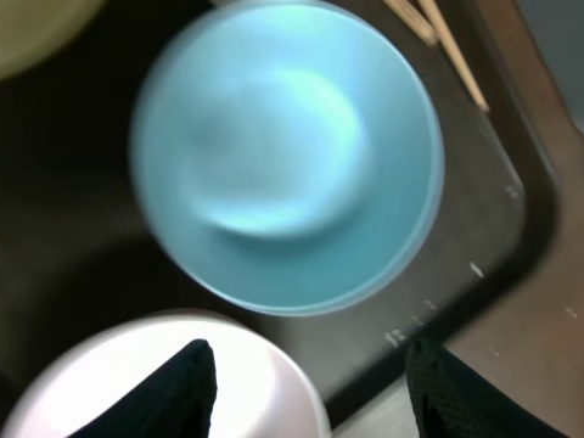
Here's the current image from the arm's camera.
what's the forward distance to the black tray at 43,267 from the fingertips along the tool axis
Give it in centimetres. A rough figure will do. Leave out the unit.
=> 8
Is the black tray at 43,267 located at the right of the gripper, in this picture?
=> no
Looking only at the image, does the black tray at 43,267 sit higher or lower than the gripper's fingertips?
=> higher
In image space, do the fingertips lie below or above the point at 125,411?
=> above
